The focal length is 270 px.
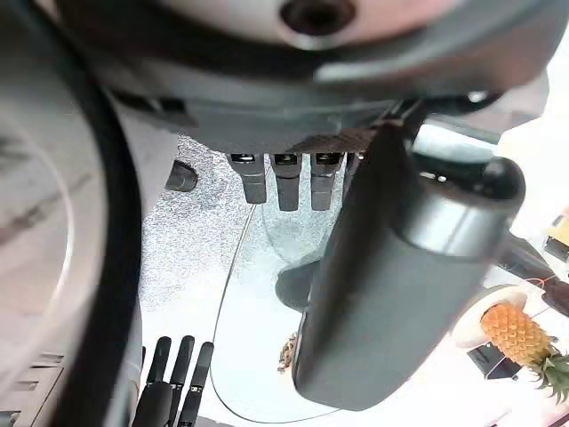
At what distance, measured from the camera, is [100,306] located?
3.16 inches

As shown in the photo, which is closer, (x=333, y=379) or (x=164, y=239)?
(x=333, y=379)

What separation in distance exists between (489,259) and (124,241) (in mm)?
97

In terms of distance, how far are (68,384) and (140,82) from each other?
0.283 ft

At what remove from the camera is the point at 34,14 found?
53 mm

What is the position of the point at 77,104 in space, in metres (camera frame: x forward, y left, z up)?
(0.076, 0.062, 0.034)

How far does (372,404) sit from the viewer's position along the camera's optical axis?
8.5 cm

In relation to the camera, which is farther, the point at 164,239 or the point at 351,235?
the point at 164,239

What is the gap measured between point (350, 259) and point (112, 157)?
0.08 metres

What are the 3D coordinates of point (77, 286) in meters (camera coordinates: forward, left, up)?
(0.074, 0.061, -0.018)

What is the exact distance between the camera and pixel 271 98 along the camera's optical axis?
0.198ft

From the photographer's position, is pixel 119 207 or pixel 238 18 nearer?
pixel 238 18

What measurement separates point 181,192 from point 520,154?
0.70 metres

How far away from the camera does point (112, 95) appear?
2.46 inches

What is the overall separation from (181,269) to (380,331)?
0.80 m

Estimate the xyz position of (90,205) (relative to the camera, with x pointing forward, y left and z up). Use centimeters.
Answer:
(8.6, 6.7, 0.5)

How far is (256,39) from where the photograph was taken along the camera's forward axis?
0.05 meters

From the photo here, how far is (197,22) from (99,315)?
0.08 metres

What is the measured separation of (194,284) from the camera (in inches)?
31.95

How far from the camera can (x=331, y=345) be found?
0.235ft

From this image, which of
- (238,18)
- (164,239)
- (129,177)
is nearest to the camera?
(238,18)

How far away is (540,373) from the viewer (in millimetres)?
486

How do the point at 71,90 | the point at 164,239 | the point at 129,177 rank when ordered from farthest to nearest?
the point at 164,239, the point at 129,177, the point at 71,90
